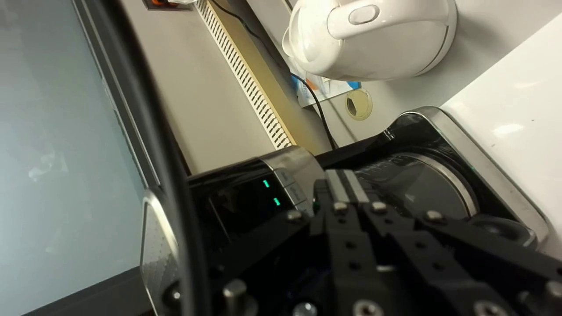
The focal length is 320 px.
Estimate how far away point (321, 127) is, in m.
0.779
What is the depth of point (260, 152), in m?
0.695
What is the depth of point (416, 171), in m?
0.351
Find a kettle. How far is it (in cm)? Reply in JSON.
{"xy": [356, 40], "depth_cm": 39.5}
